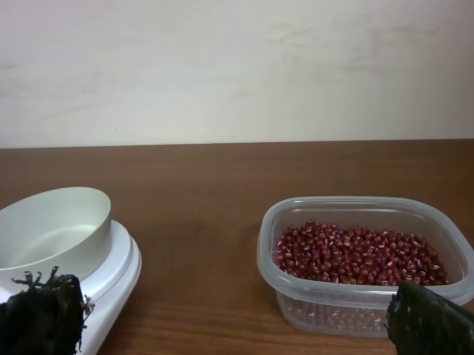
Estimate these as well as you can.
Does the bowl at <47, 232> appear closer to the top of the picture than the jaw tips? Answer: yes
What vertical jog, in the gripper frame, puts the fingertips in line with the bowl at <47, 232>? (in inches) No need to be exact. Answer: down: 5 inches
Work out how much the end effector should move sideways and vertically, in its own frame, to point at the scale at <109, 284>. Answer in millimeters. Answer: left: 120 millimeters / down: 137 millimeters
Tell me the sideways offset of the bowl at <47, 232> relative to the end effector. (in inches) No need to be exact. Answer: left: 8 inches
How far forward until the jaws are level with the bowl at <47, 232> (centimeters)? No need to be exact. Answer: 21 centimeters
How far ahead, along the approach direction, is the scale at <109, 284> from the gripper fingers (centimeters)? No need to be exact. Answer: 15 centimeters
